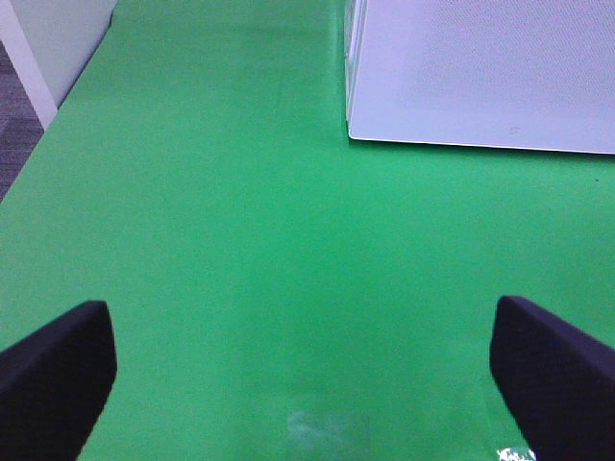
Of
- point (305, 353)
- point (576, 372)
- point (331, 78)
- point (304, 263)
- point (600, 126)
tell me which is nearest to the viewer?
point (576, 372)

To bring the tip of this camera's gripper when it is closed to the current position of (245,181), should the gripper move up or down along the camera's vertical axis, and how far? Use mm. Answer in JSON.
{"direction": "up", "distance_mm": 62}

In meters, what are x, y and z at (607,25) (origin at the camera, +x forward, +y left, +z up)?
(0.411, -0.260, 0.159)

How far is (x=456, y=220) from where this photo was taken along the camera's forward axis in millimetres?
466

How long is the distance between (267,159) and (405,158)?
0.152 m

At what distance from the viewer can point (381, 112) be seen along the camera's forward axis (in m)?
0.486

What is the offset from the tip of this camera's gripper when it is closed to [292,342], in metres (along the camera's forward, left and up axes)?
(0.257, 0.010, -0.074)

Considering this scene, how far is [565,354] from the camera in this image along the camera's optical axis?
0.304ft

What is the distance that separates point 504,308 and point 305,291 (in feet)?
0.989

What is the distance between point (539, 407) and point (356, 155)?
43.6cm

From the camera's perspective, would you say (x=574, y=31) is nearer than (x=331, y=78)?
Yes

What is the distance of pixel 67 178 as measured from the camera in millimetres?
495

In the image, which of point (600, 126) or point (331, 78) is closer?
point (600, 126)

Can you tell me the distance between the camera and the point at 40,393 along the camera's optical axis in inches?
3.51

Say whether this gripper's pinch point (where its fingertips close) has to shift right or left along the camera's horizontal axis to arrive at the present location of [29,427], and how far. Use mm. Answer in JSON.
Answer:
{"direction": "left", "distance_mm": 49}

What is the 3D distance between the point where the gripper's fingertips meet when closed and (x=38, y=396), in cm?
5.9

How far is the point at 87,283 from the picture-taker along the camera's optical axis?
0.411m

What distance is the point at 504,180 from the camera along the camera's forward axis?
1.646 ft

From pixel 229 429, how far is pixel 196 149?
0.992 ft

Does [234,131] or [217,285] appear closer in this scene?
[217,285]

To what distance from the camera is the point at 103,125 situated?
0.552 metres

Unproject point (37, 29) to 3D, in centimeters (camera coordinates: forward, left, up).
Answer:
(53.2, 29.8, 20.1)

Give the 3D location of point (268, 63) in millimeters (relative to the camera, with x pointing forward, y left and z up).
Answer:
(643, 50, 197)

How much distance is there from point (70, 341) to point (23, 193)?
449 mm

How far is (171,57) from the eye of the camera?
0.648 m

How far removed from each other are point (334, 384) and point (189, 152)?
29.8 cm

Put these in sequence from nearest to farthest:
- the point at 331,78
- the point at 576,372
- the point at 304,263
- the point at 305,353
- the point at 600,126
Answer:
1. the point at 576,372
2. the point at 305,353
3. the point at 304,263
4. the point at 600,126
5. the point at 331,78
